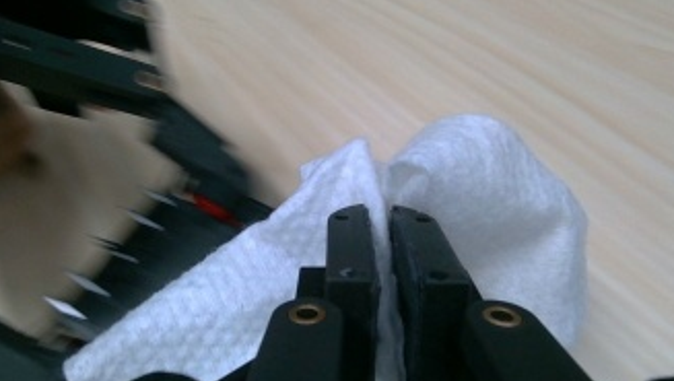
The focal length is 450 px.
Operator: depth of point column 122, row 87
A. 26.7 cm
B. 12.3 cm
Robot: B. 12.3 cm
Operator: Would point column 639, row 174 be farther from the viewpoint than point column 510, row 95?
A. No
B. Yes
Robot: A. No
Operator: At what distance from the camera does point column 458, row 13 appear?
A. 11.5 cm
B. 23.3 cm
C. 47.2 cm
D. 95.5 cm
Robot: B. 23.3 cm
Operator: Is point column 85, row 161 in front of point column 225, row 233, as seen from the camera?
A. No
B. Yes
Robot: A. No
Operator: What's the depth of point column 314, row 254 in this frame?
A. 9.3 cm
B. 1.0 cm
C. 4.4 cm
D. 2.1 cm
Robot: A. 9.3 cm
